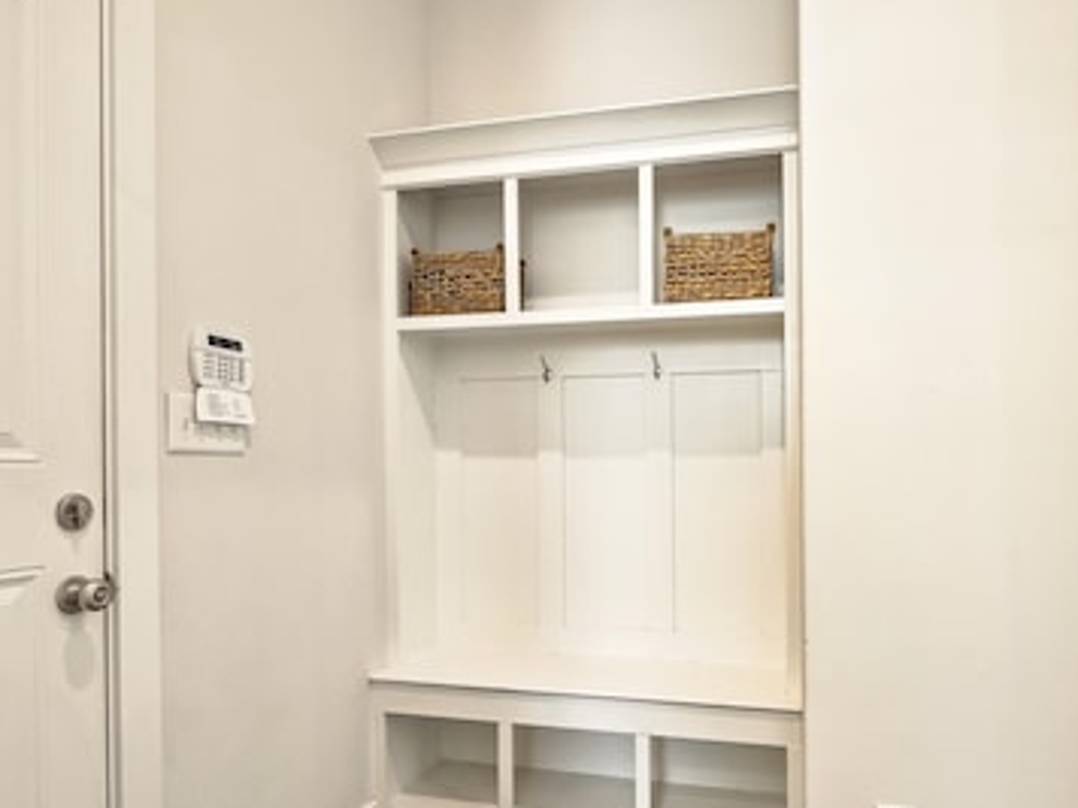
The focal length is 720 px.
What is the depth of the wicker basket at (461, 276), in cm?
216.6
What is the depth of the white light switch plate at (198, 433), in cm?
144.4
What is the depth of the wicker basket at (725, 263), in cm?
198.0
